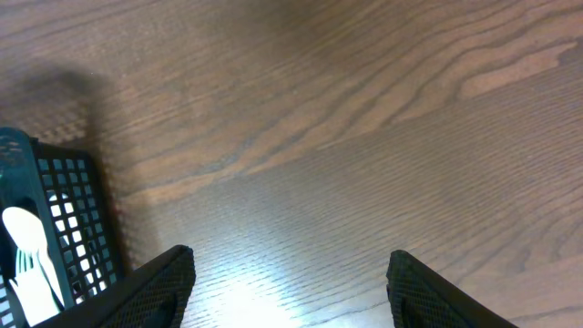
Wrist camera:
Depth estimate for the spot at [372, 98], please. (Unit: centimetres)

It's 28.9 centimetres away.

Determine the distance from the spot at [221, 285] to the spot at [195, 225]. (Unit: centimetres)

6.6 centimetres or so.

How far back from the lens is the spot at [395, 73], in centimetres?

28.8 centimetres or so.

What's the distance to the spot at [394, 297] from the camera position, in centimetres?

Depth: 9.4 centimetres.

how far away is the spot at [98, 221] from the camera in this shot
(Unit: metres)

Depth: 0.276 metres.

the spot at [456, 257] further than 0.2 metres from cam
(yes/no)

Yes.

